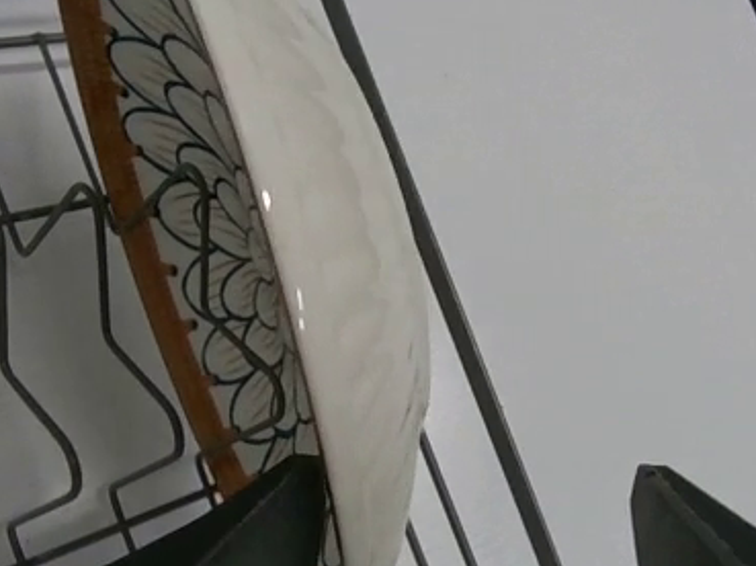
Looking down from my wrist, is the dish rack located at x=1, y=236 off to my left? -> Yes.
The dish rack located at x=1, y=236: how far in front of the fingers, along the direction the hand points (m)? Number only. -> 0.138
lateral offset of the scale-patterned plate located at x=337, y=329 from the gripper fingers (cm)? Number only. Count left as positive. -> 2.0
